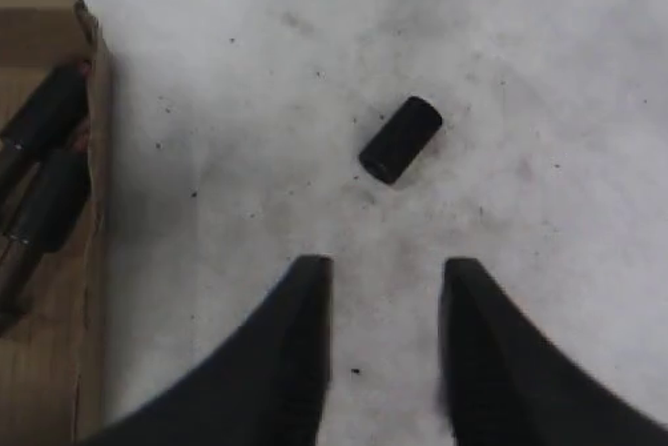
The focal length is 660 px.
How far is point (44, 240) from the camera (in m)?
0.21
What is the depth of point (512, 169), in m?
0.25
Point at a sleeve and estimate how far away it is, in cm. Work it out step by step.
Location: (401, 140)
Edges: (370, 175), (430, 105)
Span in the image = √((430 - 370)² + (175 - 105)²) = 92 px
Physical span ≈ 3.3 cm
Distance from the camera = focal length · physical span / span in the image = 660 · 3.3 / 92 = 23.7 cm
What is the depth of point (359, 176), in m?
0.24
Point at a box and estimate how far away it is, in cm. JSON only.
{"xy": [96, 237], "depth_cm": 20.9}
